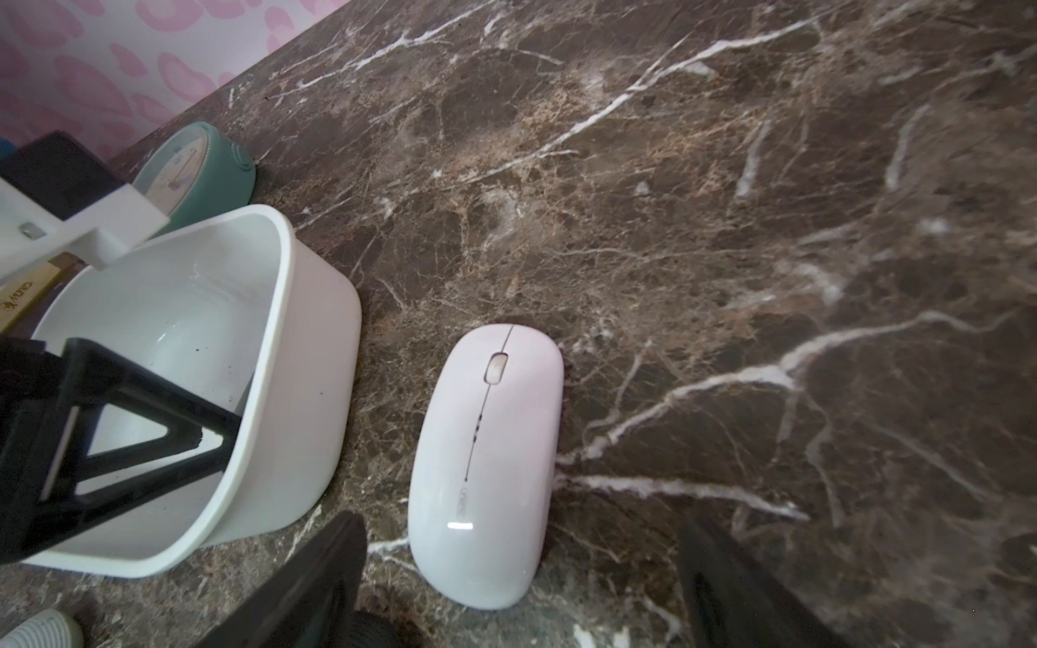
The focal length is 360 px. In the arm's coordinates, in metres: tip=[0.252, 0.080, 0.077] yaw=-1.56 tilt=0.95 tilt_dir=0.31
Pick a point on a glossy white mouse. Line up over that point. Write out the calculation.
Glossy white mouse: pixel (487, 444)
Going straight down, the gripper lands at: (576, 522)
Offset right in the image ≈ -0.026 m
Offset up in the image ≈ 0.026 m
Image right, in the arm's axes = (cos(yaw), sin(yaw)) = (cos(-1.56), sin(-1.56)) = (0.011, -1.000)
Image up, in the arm's axes = (-sin(yaw), cos(yaw)) = (1.000, 0.011)
Move = offset right × image right + offset up × image up = -0.026 × (0.011, -1.000) + 0.026 × (1.000, 0.011) = (0.026, 0.026) m
Target = tip + move = (0.252, 0.080) + (0.026, 0.026) = (0.278, 0.106) m
Length of the move = √(0.026² + 0.026²) = 0.037 m
Lined up already (within 0.02 m)? 0.037 ≥ 0.02, so no
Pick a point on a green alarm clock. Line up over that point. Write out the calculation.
Green alarm clock: pixel (196, 179)
Going straight down, the gripper lands at: (576, 522)
Offset right in the image ≈ -0.297 m
Offset up in the image ≈ 0.235 m
Image right, in the arm's axes = (cos(yaw), sin(yaw)) = (cos(-1.56), sin(-1.56)) = (0.011, -1.000)
Image up, in the arm's axes = (-sin(yaw), cos(yaw)) = (1.000, 0.011)
Move = offset right × image right + offset up × image up = -0.297 × (0.011, -1.000) + 0.235 × (1.000, 0.011) = (0.232, 0.300) m
Target = tip + move = (0.252, 0.080) + (0.232, 0.300) = (0.484, 0.380) m
Length of the move = √(0.232² + 0.300²) = 0.379 m
Lined up already (within 0.02 m)? 0.379 ≥ 0.02, so no
